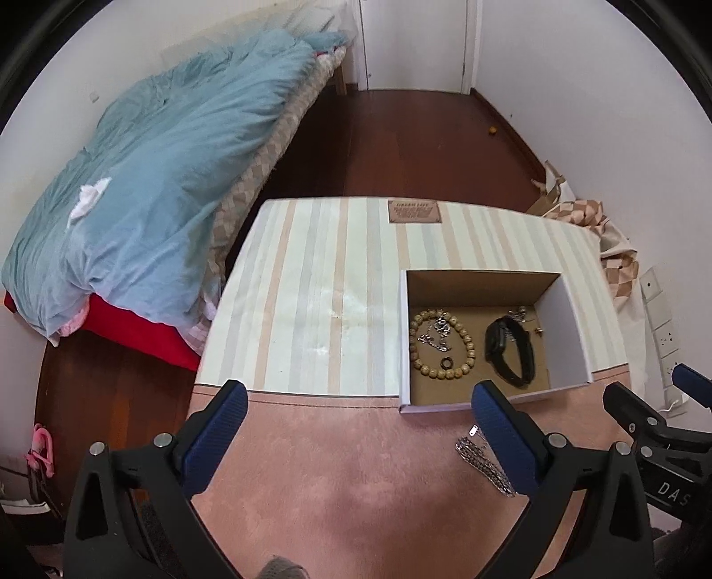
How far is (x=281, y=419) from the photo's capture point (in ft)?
0.829

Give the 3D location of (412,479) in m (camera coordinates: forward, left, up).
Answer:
(0.216, -0.051, -0.167)

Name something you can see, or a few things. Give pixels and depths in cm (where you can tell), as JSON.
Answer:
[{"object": "blue duvet", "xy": [147, 192], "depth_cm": 26.3}, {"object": "chain", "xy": [485, 466]}]

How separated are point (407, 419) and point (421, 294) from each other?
0.413ft

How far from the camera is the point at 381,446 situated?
0.235m

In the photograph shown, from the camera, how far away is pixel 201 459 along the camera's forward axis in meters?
0.064

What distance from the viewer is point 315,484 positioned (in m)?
0.219

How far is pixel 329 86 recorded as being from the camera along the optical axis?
5.591 feet

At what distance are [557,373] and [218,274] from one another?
0.488m

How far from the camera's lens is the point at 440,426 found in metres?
0.238

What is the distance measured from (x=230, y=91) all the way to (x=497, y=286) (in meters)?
0.703

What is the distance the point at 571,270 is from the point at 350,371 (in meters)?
0.341

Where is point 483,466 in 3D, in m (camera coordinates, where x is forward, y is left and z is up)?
(0.212, -0.123, -0.161)

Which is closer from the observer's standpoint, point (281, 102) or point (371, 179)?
point (281, 102)

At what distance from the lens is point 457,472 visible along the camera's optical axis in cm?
21.4

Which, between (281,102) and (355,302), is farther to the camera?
(281,102)

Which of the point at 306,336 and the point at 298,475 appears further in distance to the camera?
the point at 306,336

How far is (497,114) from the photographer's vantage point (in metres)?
1.348
